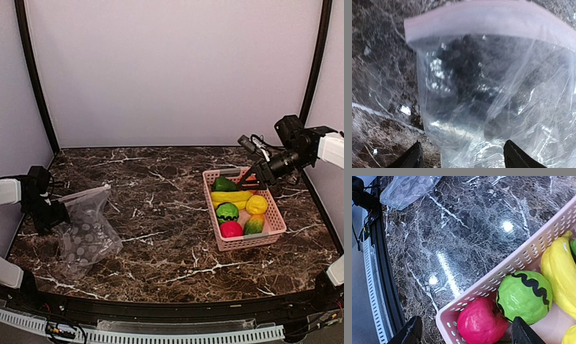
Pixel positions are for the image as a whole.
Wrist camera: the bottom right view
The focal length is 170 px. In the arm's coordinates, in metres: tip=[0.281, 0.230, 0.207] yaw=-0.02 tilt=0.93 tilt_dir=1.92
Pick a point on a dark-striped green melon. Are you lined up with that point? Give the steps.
Dark-striped green melon: at (525, 296)
Going straight down, the gripper lands at: (508, 314)
Offset right in the picture ~ 0.024 m
Offset up in the picture ~ 0.022 m
Picture right, in the arm's axes = (cos(yaw), sin(yaw)) = (cos(-0.02), sin(-0.02)) = (1.000, -0.020)
Picture up, in the arm's axes = (-sin(yaw), cos(yaw)) = (0.020, 1.000)
Move = offset right * picture right + offset up * picture up = 0.024 * (1.000, -0.020) + 0.022 * (0.020, 1.000) = (0.024, 0.022) m
Target = tip + move = (0.281, 0.230) + (0.024, 0.022) = (0.305, 0.252) m
Distance to move = sqrt(0.024**2 + 0.022**2) = 0.033 m
Lined up (within 0.02 m)? 0.033 >= 0.02, so no
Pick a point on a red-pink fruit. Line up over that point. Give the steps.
Red-pink fruit: at (481, 321)
Going straight down, the gripper lands at: (508, 314)
Offset right in the picture ~ -0.037 m
Offset up in the picture ~ -0.008 m
Picture right, in the arm's axes = (cos(yaw), sin(yaw)) = (cos(-0.02), sin(-0.02)) = (1.000, -0.020)
Picture up, in the arm's axes = (-sin(yaw), cos(yaw)) = (0.020, 1.000)
Move = offset right * picture right + offset up * picture up = -0.037 * (1.000, -0.020) + (-0.008) * (0.020, 1.000) = (-0.037, -0.007) m
Target = tip + move = (0.281, 0.230) + (-0.037, -0.007) = (0.244, 0.223) m
Distance to move = sqrt((-0.037)**2 + (-0.007)**2) = 0.038 m
Lined up before moving (within 0.02 m)? 0.038 >= 0.02, so no
